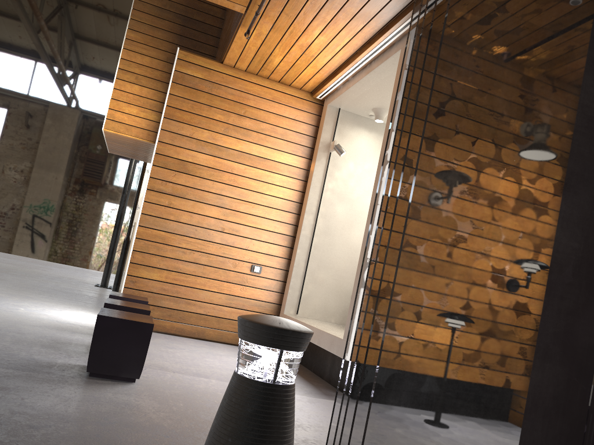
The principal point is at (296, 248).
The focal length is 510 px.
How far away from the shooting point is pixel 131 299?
4.62 meters

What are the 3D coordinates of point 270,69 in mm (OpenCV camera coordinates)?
(-289, -1960, 5622)

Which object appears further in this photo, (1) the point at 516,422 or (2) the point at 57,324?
(2) the point at 57,324

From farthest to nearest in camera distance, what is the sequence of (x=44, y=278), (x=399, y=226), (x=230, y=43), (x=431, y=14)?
(x=44, y=278), (x=230, y=43), (x=431, y=14), (x=399, y=226)

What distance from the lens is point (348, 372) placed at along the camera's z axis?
1530 mm

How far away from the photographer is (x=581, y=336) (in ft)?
5.15

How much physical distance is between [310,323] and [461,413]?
3.68 m

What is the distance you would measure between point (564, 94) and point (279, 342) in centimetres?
117

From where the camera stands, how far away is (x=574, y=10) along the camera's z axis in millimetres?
1567

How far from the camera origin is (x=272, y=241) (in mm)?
5911

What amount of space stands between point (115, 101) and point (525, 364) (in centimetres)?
623

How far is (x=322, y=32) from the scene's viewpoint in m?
4.58

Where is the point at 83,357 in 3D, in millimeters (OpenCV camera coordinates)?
(-1518, 779, 3648)

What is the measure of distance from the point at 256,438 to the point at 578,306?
1.08 meters

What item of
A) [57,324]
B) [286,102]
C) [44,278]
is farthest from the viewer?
[44,278]

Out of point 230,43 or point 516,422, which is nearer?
point 516,422

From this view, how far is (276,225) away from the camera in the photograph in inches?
233

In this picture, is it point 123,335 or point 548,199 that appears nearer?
point 548,199

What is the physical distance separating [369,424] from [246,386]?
0.48 meters

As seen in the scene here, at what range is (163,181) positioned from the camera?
18.3ft

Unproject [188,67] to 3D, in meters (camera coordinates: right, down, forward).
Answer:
(-1.19, -1.98, 5.63)

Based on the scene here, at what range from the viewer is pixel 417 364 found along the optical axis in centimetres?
140

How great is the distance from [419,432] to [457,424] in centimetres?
12
